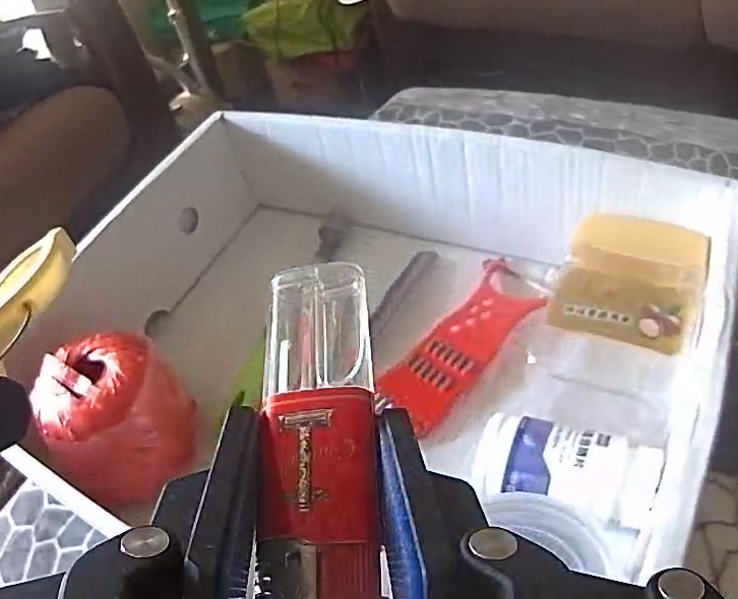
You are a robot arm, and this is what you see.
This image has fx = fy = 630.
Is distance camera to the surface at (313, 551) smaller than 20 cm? Yes
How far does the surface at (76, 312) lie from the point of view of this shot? Roughly 40.3 cm from the viewpoint.
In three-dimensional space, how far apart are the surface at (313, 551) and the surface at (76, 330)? They're about 36.2 cm apart.
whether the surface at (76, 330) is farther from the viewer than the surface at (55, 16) No
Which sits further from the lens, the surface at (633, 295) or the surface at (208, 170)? The farther one is the surface at (208, 170).
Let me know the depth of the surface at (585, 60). The surface at (585, 60) sits about 102.7 cm away.
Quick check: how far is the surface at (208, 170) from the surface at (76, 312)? roughly 16.2 cm
